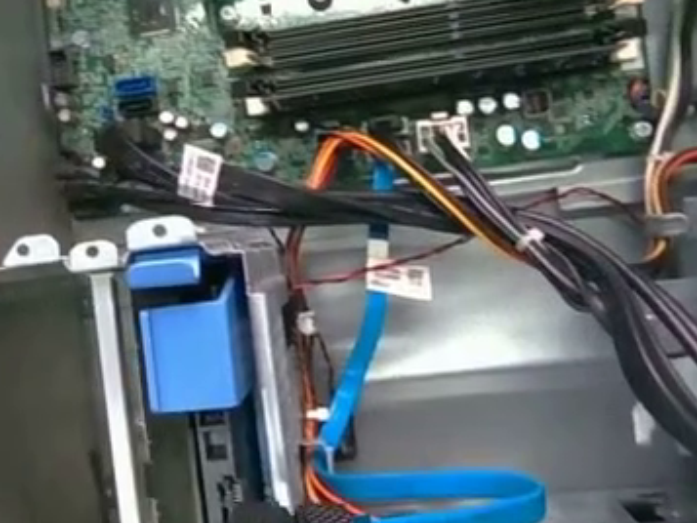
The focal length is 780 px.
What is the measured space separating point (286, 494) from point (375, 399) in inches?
5.91

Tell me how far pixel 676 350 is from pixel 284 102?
162mm

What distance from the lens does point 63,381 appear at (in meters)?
0.309

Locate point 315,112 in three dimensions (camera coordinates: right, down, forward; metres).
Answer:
(-0.014, -0.062, 0.322)

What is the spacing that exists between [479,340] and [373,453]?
0.068m

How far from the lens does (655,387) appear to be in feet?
0.739

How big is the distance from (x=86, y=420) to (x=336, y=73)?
0.184m

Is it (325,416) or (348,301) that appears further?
(348,301)

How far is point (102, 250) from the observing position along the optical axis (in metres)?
0.187

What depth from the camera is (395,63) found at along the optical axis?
1.033 feet

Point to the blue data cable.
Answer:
(446, 522)

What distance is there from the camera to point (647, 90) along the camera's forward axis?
1.042 feet

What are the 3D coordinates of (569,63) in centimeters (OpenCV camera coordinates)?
(8.4, -7.6, 31.0)

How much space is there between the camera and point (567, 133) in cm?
32.4

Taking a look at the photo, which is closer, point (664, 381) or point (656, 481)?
point (664, 381)

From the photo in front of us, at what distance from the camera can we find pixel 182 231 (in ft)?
0.608

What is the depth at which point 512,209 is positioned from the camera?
0.283 meters
